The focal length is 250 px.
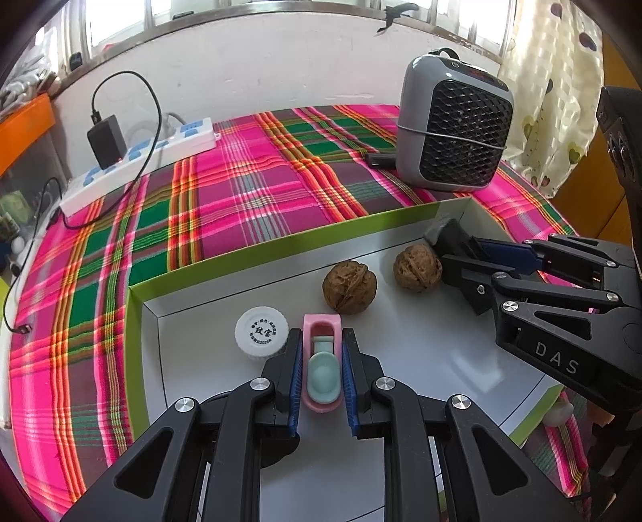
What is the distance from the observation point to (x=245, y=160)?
23.9 cm

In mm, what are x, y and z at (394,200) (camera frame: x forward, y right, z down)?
(203, 65, -64)

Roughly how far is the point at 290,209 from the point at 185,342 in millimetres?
123

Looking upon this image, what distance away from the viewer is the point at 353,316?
5.39 inches

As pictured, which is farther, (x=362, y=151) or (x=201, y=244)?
(x=362, y=151)

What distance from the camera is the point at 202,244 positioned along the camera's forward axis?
0.542 ft

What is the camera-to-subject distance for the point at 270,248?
0.413 ft

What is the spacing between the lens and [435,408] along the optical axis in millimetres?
67

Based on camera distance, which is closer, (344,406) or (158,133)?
(344,406)

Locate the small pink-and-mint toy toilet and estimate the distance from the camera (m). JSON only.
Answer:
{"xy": [321, 361], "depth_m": 0.100}

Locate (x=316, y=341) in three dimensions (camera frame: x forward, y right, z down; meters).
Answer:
(0.110, -0.002, 0.032)

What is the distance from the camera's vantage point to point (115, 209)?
20.0 cm

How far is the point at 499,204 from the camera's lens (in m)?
0.217

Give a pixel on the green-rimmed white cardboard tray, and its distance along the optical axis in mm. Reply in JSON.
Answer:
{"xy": [136, 321], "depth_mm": 101}

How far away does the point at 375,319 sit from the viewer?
0.136m

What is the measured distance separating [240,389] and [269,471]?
0.183ft

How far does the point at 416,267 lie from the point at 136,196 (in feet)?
0.931

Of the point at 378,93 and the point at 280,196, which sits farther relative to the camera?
the point at 378,93

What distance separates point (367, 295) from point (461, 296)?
2.86 inches
